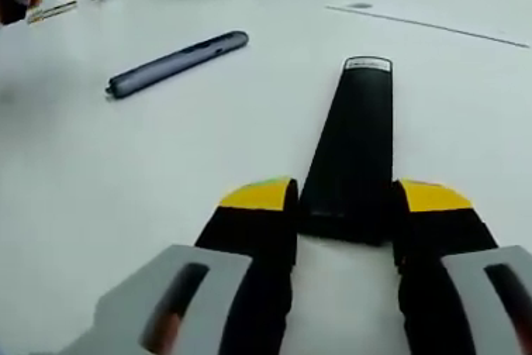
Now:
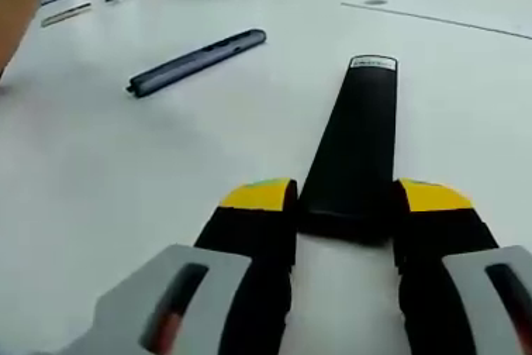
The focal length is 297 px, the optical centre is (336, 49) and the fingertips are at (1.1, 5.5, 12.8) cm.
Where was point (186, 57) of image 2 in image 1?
[166, 58]
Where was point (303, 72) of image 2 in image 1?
[291, 74]
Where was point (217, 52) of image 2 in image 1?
[198, 54]
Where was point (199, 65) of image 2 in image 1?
[179, 67]
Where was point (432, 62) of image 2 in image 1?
[423, 66]
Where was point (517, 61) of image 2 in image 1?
[508, 66]
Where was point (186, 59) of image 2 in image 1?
[166, 61]
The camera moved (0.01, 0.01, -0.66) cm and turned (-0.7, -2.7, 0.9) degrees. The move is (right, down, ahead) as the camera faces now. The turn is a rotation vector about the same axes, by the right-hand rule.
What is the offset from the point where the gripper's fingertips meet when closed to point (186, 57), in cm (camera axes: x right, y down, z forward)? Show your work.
In image 1: (166, 58)
Lens distortion: too large to triangulate
Estimated depth ≈ 24.0 cm
Right of the camera ≈ -13.4 cm
Down from the camera ≈ 0.7 cm
From the fingertips = (right, down, depth) − fingertips = (-13.4, 0.7, 24.0) − (1.1, 5.5, 12.8) = (-14.5, -4.8, 11.2) cm
Between the fingers? no
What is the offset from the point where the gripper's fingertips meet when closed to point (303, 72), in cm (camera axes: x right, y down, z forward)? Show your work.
In image 1: (291, 74)
Lens distortion: small
Without the rotation = (291, 74) rotated by (0.7, 2.7, -0.9) degrees = (306, 71)
Shift in x = 306 − 303 = 3 px, too small to triangulate
Estimated depth ≈ 24.1 cm
Right of the camera = (x − centre x) × depth ÷ focal length = (303 − 336) × 24.1 ÷ 297 = -2.7 cm
Down from the camera = (y − centre y) × depth ÷ focal length = (72 − 49) × 24.1 ÷ 297 = 1.9 cm
From the fingertips = (right, down, depth) − fingertips = (-2.7, 1.9, 24.1) − (1.1, 5.5, 12.8) = (-3.8, -3.6, 11.3) cm
Between the fingers? no
